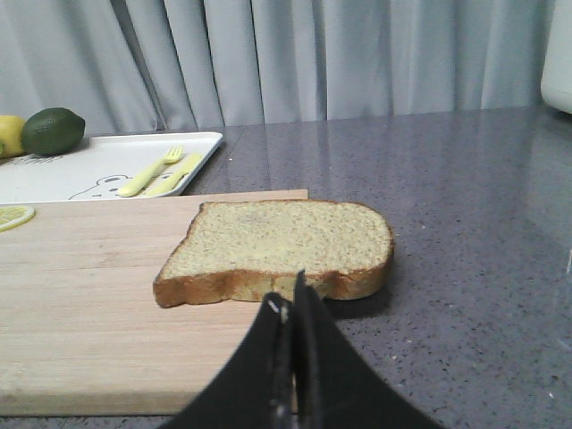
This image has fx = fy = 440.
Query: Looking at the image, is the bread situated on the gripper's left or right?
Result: Left.
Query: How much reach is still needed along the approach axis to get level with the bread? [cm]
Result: Around 15.1 cm.
